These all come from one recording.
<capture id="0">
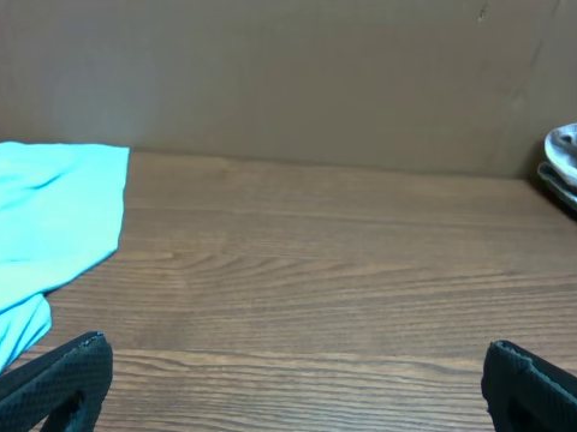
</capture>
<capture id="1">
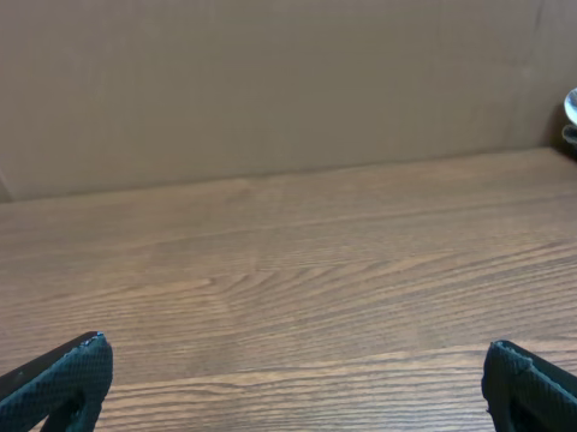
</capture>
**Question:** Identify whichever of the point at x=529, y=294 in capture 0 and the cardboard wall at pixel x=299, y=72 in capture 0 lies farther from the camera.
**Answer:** the cardboard wall at pixel x=299, y=72 in capture 0

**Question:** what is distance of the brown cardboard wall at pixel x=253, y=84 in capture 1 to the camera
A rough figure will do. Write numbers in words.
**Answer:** fifty-five centimetres

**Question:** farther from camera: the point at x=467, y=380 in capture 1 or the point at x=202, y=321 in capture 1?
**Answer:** the point at x=202, y=321 in capture 1

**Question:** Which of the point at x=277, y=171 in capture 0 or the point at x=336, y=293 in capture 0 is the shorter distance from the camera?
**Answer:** the point at x=336, y=293 in capture 0

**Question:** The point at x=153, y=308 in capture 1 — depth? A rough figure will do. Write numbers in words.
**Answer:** thirty-eight centimetres

